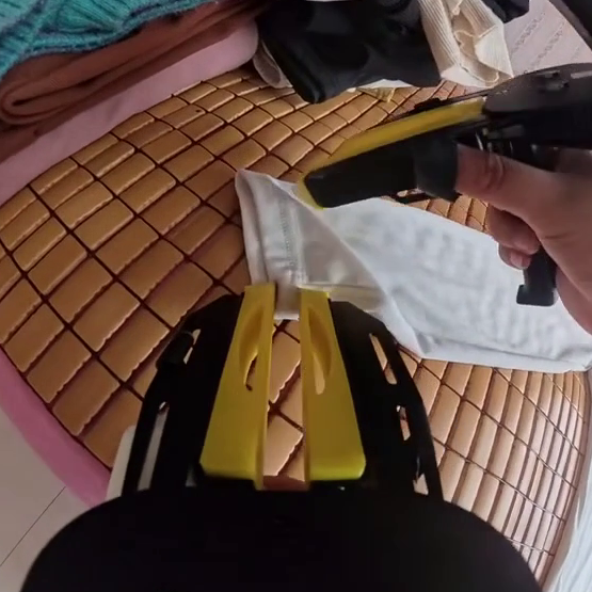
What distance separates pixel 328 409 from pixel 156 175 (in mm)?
194

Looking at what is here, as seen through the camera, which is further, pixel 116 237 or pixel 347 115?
pixel 347 115

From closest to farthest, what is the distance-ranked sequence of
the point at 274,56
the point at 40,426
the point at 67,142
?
the point at 40,426, the point at 67,142, the point at 274,56

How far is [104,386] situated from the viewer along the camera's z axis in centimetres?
13.5

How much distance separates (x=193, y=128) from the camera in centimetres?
21.6

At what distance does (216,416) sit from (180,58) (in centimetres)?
24.6

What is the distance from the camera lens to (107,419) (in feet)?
0.425

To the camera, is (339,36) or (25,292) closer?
(25,292)

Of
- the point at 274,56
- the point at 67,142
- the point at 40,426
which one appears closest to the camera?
the point at 40,426

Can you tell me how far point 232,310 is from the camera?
0.338ft

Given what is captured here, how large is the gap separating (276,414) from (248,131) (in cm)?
22.1

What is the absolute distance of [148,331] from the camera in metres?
0.153

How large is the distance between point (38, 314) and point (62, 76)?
0.431 feet

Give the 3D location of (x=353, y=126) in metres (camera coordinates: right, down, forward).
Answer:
(0.062, -0.179, 0.286)

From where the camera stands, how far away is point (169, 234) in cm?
17.8

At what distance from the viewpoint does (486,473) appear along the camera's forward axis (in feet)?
0.625

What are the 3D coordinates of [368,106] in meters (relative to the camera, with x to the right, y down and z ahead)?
(0.089, -0.230, 0.316)

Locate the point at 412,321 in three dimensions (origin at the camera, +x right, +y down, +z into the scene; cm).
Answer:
(8.4, 1.9, 20.9)

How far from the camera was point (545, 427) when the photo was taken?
0.228 meters

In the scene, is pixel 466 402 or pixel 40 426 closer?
pixel 40 426

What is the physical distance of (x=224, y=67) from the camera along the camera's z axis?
241mm

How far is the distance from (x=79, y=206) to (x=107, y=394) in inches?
4.83

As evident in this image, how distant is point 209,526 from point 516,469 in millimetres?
285
